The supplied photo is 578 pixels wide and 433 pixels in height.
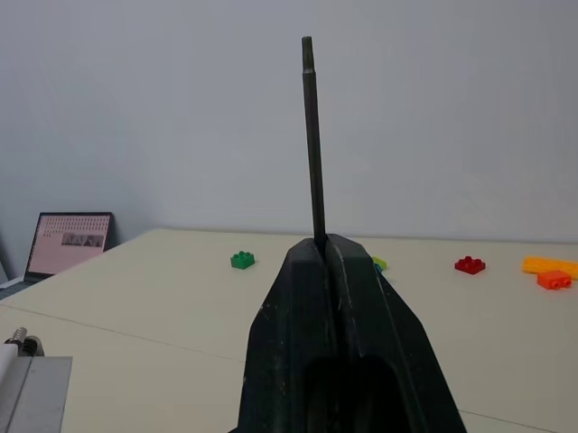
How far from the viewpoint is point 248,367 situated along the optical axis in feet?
0.201

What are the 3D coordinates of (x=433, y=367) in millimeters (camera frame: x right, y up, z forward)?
(27, -24, 60)

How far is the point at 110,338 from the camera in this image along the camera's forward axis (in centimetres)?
51.2

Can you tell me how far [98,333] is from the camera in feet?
1.737

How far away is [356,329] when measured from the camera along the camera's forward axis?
6.1cm

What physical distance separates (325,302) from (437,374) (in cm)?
2.2

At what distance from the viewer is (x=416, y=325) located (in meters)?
0.065

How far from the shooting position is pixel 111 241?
3.504ft

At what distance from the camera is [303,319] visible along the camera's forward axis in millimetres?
63

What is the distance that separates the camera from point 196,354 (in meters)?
0.454

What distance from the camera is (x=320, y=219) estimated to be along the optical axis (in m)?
0.100

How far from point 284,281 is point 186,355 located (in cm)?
42.5

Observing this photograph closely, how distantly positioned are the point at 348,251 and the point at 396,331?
23 millimetres

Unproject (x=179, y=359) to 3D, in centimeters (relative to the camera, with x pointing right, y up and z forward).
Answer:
(-12.0, -16.8, 44.8)

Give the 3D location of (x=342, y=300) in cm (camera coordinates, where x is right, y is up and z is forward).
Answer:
(1.3, -1.4, 6.7)
